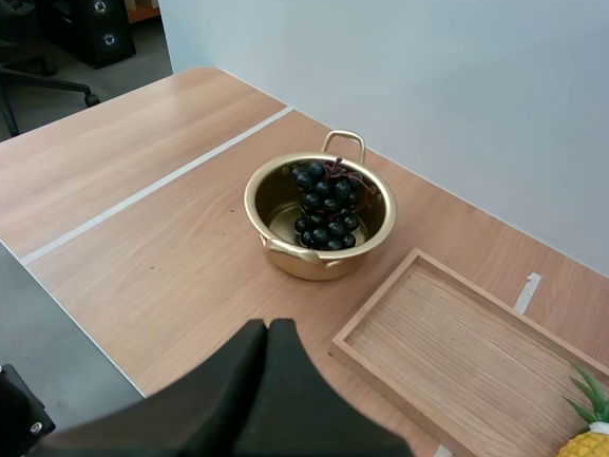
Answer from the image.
Seen from the camera, the point at [120, 121] lies at a depth of 25.0 in.
The vector from the small toy pineapple near [605, 448] to the point at [579, 366] has a length of 4.4 in.
Looking through the camera, the point at [579, 366] is about 15.6 in away.
The estimated depth of the small toy pineapple near [605, 448] from the camera is 11.8 in.
The distance between the lens and the wooden tray near [471, 360] is 15.7 in.
